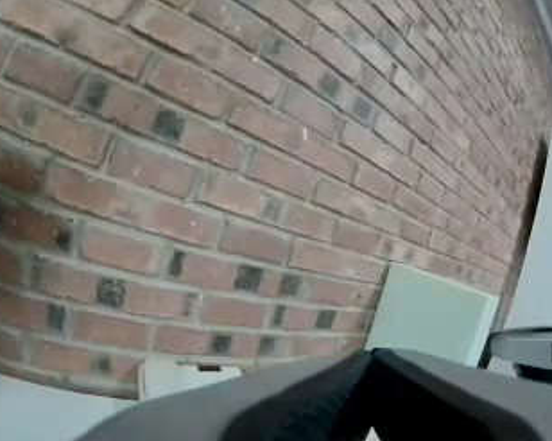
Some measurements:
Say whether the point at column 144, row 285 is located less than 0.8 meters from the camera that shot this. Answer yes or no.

Yes

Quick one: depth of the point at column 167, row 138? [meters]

The point at column 167, row 138 sits 0.375 meters from the camera.

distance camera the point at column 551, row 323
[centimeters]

The z-distance from the camera to the point at column 551, row 323 is 66.0 centimeters.

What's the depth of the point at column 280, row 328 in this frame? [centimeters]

The z-distance from the camera to the point at column 280, row 328 is 49.1 centimeters.

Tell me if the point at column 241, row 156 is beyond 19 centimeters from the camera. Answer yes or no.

Yes

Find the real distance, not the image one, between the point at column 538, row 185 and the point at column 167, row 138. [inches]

The segment joining the point at column 538, row 185 and the point at column 167, row 138 has a length of 61.2 inches.

